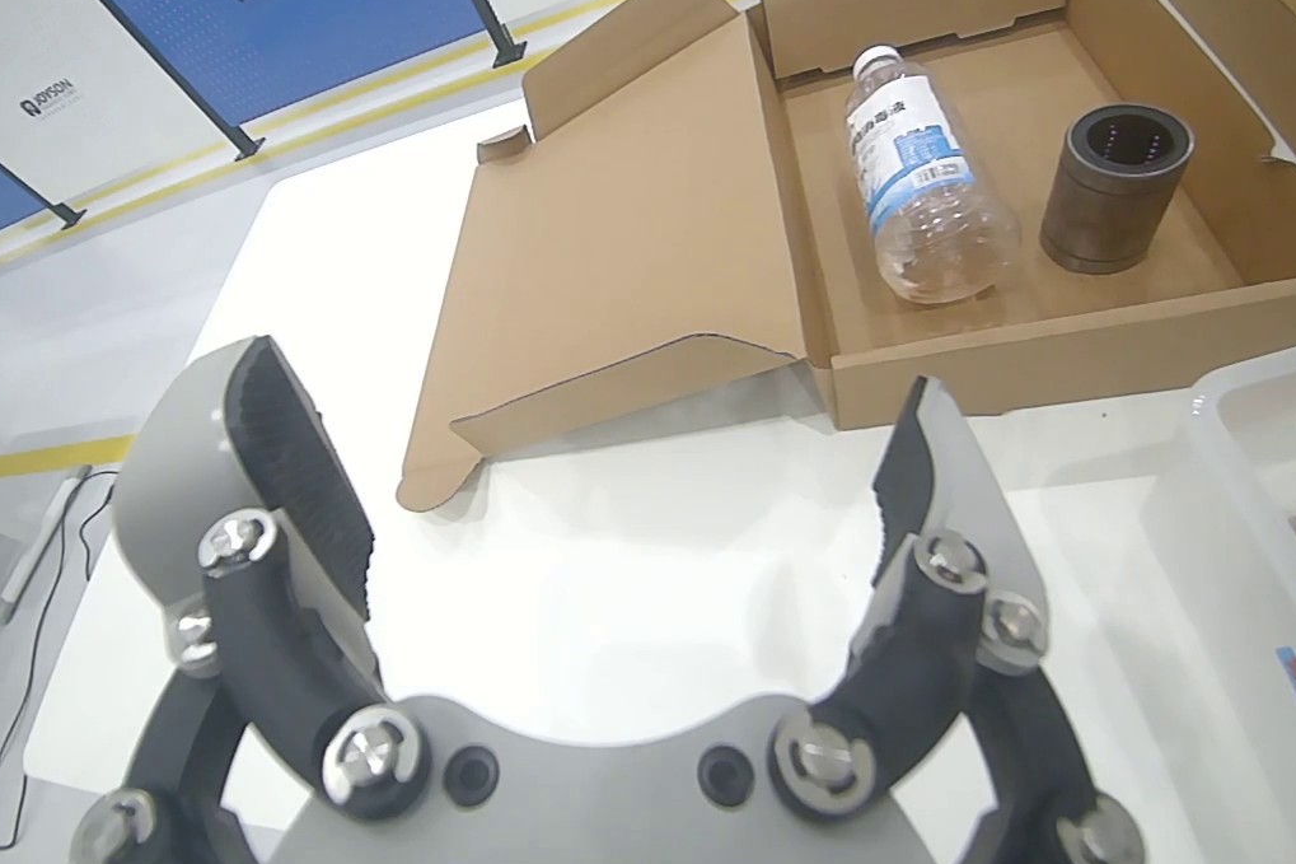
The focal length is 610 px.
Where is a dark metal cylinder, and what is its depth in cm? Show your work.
Location: (1094, 195)
Endpoints: (1073, 270), (1146, 106)
Apparent size = sqrt((1146 - 1073)**2 + (270 - 106)**2) = 180 px
Actual size ~ 8.3 cm
Distance from the camera = focal length * actual size / apparent size = 610 * 8.3 / 180 = 28.1 cm
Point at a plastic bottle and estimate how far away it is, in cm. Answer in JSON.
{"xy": [941, 233], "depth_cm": 29.2}
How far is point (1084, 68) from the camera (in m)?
0.381
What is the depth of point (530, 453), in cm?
37.5
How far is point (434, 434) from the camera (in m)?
0.401
